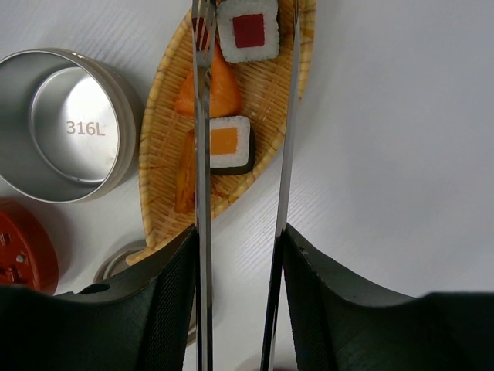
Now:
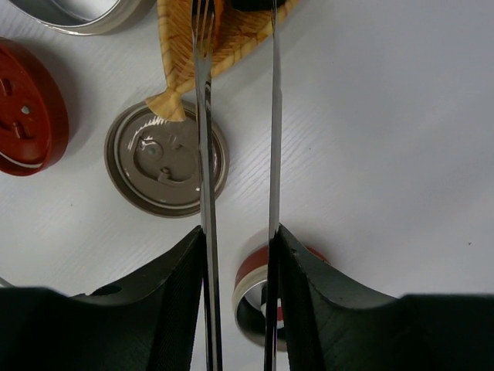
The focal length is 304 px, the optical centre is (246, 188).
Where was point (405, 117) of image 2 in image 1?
[382, 251]
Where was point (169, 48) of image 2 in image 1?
[149, 211]
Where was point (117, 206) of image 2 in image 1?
hidden
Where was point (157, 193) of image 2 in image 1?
hidden
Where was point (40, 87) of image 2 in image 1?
[32, 246]
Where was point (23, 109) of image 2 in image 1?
[17, 258]
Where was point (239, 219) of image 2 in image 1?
[227, 352]
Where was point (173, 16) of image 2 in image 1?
[153, 182]
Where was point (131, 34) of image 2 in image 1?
[120, 188]
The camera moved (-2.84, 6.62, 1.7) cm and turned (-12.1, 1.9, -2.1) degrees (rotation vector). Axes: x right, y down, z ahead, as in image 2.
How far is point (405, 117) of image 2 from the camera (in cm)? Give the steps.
In image 1: (382, 251)
Lens distortion: small
Corrected for the turn = (382, 251) rotated by (12.1, -1.9, 2.1) degrees = (366, 190)
Disparity in y = 190 - 117 = 73 px
Pixels from centre = 190 - 188 = 2 px
Depth = (focal length * move down - pixels from centre * move ahead) / disparity = (304 * 6.62 - 2 * 1.7) / 73 = (2012.48 - 3.4) / 73 = 2009.08 / 73 = 27.5 cm
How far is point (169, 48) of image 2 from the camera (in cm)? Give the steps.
In image 1: (149, 211)
Lens distortion: small
Corrected for the turn = (149, 211) rotated by (12.1, -1.9, 2.1) degrees = (137, 143)
Disparity in y = 143 - 48 = 95 px
Pixels from centre = 143 - 188 = -45 px
Depth = (focal length * move down - pixels from centre * move ahead) / disparity = (304 * 6.62 - (-45) * 1.7) / 95 = (2012.48 - (-76.5)) / 95 = 2088.98 / 95 = 22.0 cm
